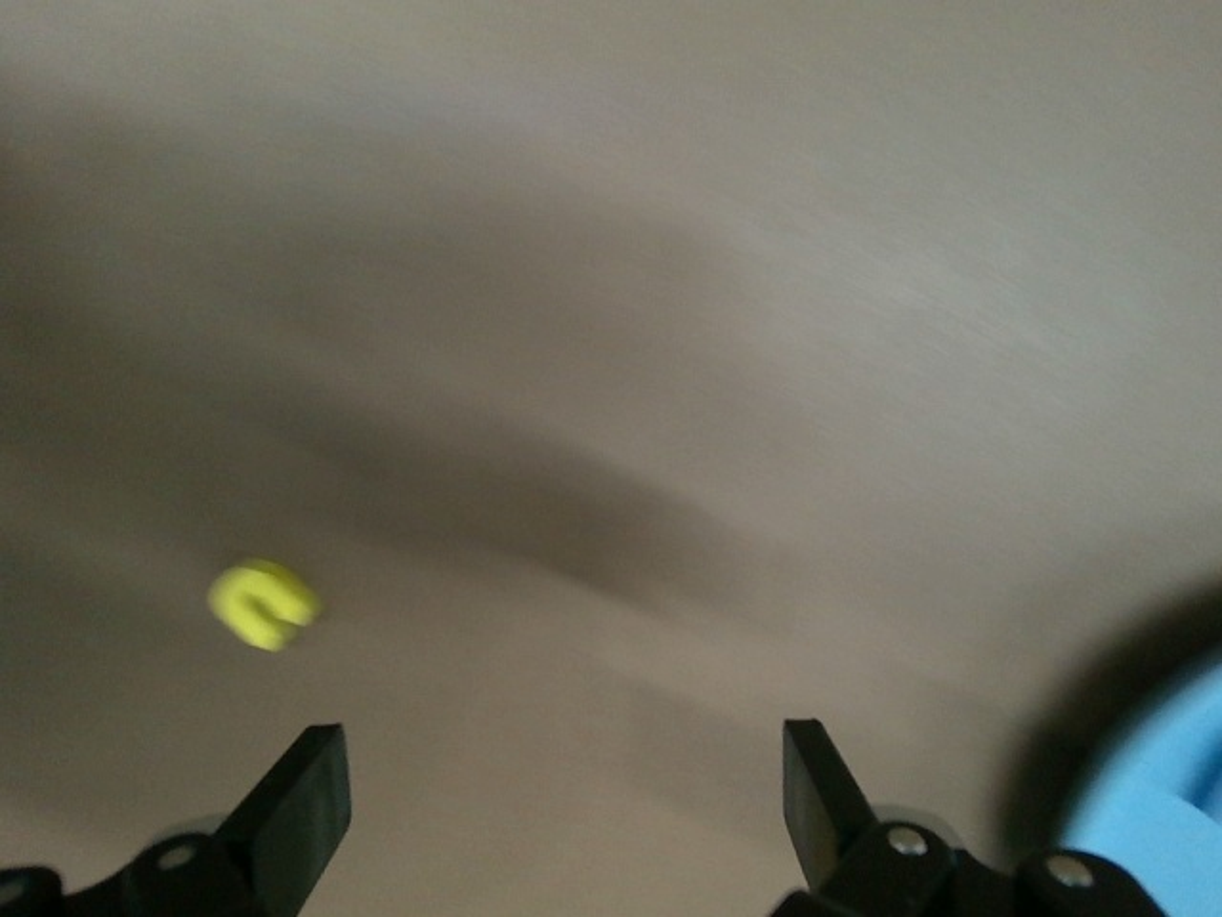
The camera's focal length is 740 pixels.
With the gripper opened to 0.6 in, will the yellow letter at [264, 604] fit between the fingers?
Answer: no
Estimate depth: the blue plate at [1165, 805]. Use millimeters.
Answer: 224 mm or so.
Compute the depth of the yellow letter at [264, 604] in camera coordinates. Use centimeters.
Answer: It's roughly 23.1 cm from the lens.
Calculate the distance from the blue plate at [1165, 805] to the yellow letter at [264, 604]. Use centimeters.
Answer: Somewhere around 28.5 cm.
